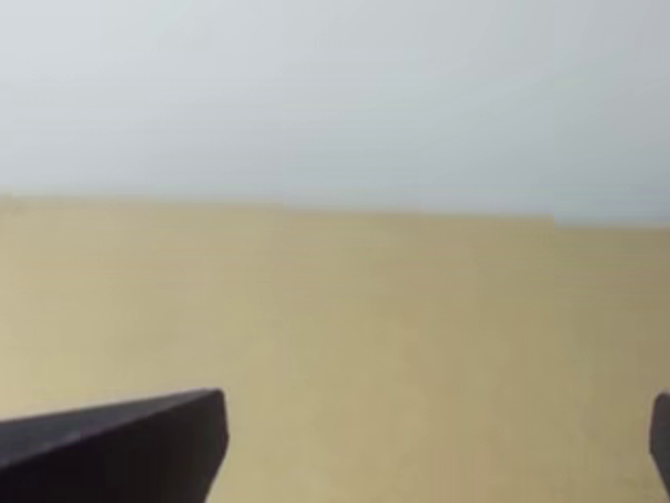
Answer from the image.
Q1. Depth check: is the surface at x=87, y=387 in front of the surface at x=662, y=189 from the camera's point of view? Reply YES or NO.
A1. YES

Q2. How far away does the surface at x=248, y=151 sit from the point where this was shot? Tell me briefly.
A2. 27.3 in.

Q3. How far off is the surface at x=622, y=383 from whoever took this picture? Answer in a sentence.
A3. Its depth is about 15.3 in.

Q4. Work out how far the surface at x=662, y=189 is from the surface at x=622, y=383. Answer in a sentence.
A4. That's roughly 14.9 in.

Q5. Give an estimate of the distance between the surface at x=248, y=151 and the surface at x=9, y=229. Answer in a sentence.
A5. The distance is about 9.8 in.

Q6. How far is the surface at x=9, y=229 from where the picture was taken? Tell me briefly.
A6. Roughly 20.9 in from the viewpoint.

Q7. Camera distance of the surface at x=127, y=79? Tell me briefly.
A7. Somewhere near 26.2 in.

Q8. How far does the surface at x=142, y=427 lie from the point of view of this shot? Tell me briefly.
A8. 3.3 in or so.

